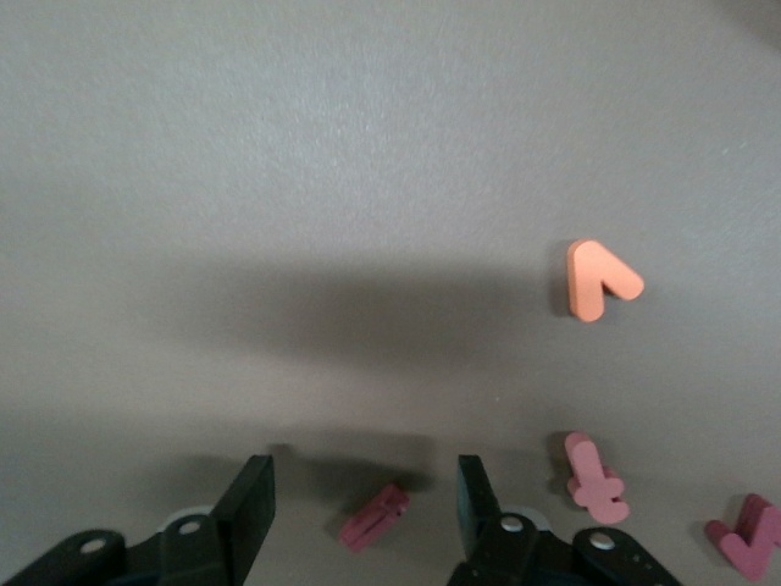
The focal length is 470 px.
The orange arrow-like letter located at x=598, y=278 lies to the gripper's right.
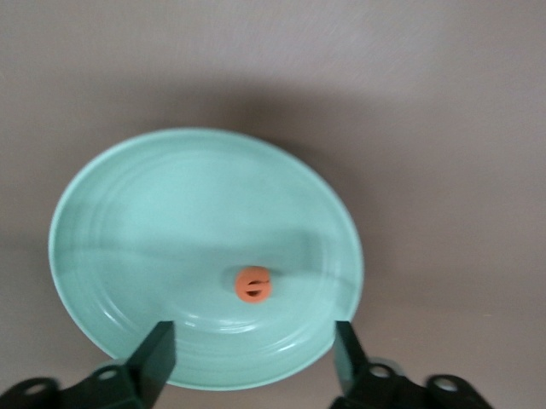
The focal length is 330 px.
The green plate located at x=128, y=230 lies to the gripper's left.
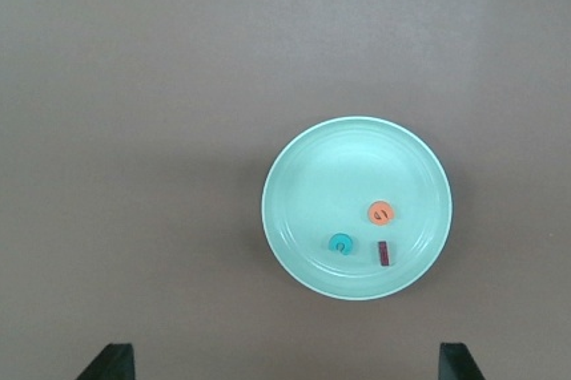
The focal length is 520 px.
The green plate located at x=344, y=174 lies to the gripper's right.
